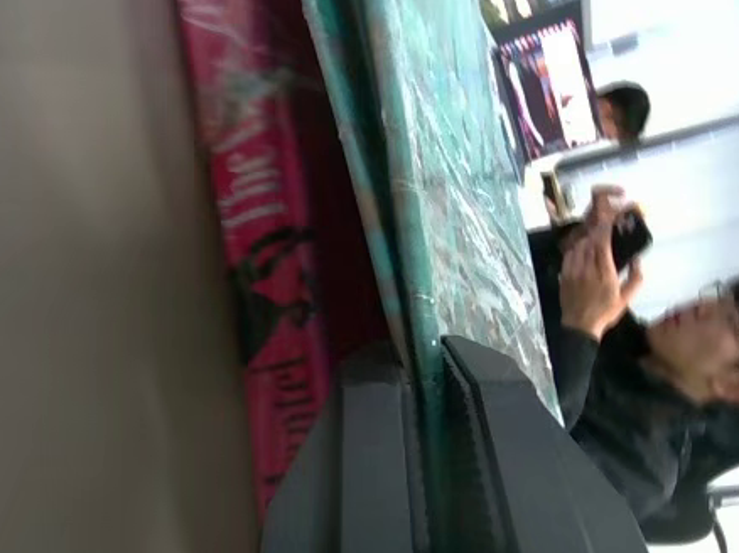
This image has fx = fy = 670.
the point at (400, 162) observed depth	0.08 meters
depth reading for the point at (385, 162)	0.09 meters
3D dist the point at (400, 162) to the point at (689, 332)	1.11 meters
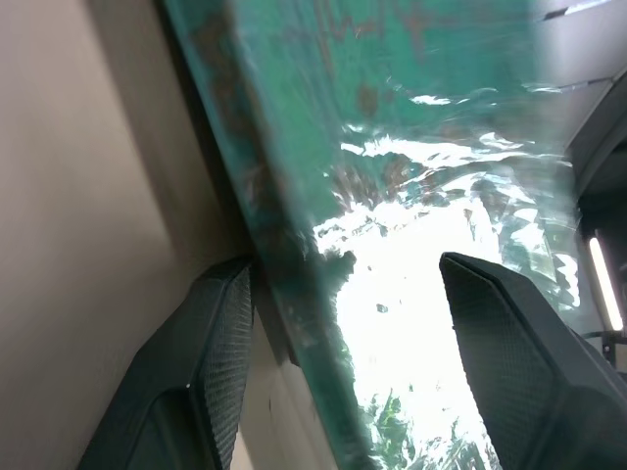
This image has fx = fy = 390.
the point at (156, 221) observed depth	0.09 meters
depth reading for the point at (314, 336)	0.09 meters
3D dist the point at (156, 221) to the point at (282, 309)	0.04 meters
